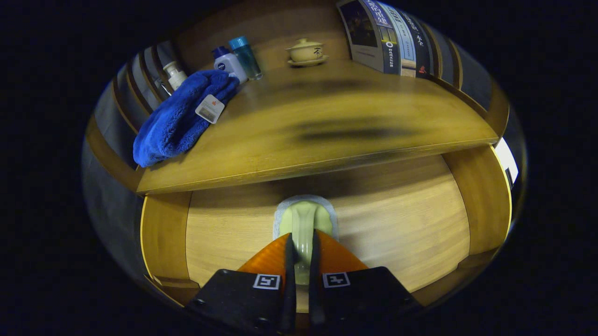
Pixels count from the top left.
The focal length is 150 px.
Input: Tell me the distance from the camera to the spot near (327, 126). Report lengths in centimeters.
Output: Around 12.2cm.
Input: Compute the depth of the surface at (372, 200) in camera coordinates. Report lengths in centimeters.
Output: Around 18.6cm.
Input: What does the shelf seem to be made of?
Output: It seems to be made of wood.
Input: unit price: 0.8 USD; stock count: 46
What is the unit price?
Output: 0.8 USD
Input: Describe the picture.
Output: A fisheye view shows a gripper with orange fingers at a pale green object below a wooden shelf that holds a blue cloth, some bottles, a small lidded pot and books or boxes.
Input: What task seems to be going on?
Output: The gripper seems to be grasping or placing a pale green object in the space below the shelf.
